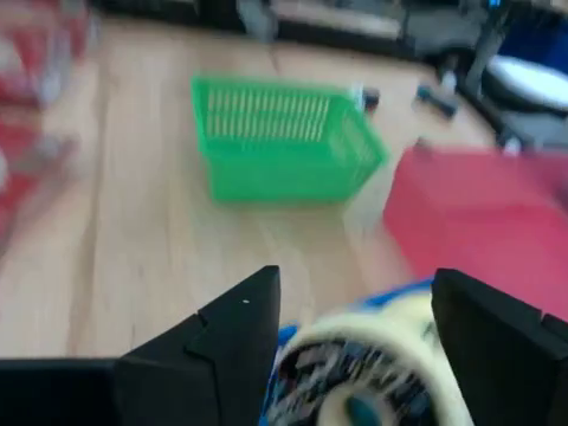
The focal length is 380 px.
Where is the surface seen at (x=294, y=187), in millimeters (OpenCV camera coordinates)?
(9, -21, 318)

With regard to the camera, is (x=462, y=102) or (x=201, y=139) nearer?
(x=201, y=139)

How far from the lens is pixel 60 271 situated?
0.816ft

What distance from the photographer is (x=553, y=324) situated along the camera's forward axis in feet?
0.21

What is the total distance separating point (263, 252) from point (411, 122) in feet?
1.02

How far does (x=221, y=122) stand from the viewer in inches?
14.36

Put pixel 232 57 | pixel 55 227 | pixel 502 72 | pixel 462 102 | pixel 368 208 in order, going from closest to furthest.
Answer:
pixel 55 227
pixel 368 208
pixel 232 57
pixel 462 102
pixel 502 72

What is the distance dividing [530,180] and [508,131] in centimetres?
14.4

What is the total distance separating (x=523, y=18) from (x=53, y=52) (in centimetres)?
344.7

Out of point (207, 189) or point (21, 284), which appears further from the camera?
point (207, 189)

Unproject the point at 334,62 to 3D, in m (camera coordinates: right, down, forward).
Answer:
(0.077, -0.228, 0.575)

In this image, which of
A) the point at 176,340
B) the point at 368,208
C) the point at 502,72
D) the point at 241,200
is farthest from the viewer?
the point at 502,72

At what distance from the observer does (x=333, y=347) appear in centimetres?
14.5

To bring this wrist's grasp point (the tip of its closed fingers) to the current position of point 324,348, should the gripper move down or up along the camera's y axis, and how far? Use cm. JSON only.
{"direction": "down", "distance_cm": 3.3}

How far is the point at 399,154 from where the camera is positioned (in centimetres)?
43.0

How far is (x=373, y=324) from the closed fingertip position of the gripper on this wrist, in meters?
0.05

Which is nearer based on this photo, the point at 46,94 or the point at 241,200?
the point at 241,200

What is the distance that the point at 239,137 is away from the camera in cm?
37.7

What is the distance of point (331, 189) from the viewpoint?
33.2 cm

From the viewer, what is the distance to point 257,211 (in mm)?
319

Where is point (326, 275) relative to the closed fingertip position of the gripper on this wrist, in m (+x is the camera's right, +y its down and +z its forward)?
(0.012, 0.028, 0.180)

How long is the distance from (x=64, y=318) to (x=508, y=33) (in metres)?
3.67

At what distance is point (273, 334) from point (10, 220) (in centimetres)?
23.5

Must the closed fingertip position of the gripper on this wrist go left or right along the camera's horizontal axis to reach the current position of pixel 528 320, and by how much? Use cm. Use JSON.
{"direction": "right", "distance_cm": 2.4}

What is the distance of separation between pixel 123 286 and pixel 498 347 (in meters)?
0.23

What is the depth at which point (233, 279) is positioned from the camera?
26.8cm

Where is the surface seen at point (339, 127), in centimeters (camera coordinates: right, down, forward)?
(5.6, -8.6, 38.0)
